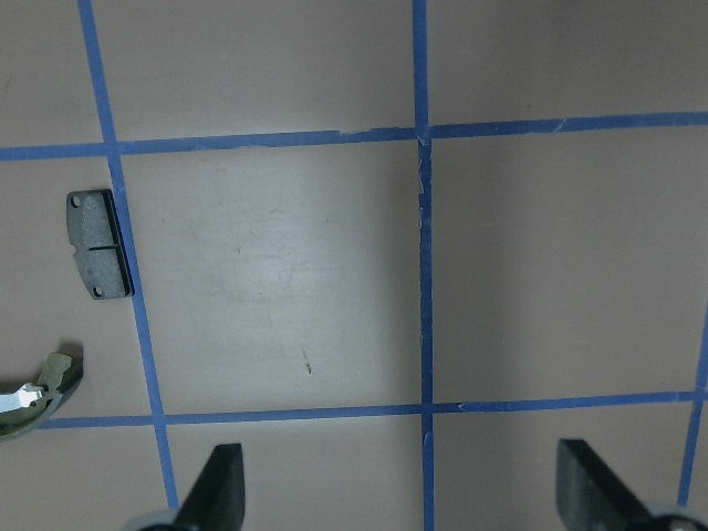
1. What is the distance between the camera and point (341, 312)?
approximately 43.2 centimetres
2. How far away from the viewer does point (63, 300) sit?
approximately 43.0 centimetres
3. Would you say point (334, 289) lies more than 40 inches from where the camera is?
no
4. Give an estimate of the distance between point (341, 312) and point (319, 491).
approximately 18.1 centimetres
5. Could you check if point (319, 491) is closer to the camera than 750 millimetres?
yes
